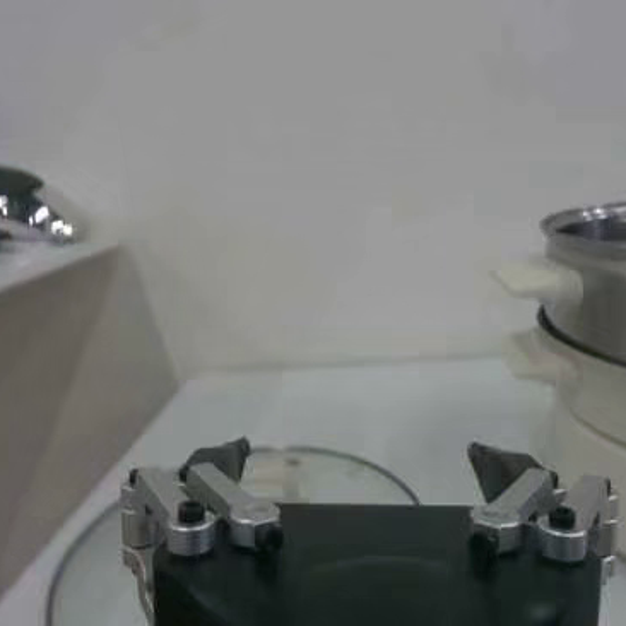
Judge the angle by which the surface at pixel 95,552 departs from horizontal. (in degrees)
0 deg
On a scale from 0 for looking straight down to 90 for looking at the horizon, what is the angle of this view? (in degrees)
74 deg
